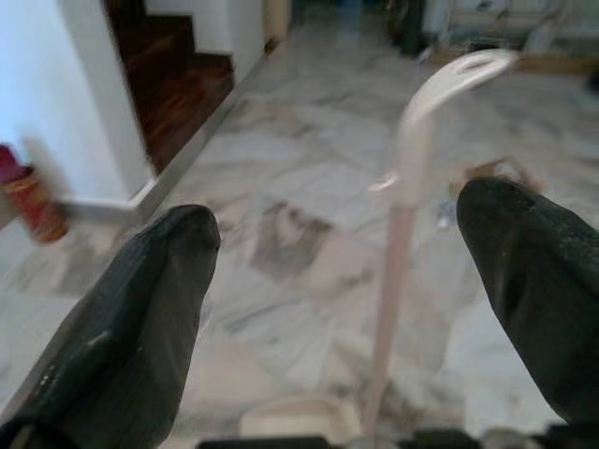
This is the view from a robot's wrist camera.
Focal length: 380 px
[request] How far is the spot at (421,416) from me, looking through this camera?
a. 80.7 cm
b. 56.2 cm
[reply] a
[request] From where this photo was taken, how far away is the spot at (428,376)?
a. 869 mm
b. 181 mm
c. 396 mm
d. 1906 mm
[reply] a
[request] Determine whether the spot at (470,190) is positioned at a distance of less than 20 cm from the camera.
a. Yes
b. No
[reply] a
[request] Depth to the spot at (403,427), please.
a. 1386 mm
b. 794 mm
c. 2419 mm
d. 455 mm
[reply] b
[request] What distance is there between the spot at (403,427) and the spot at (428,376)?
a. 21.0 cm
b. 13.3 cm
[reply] b
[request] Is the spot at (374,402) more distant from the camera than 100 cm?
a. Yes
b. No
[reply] b
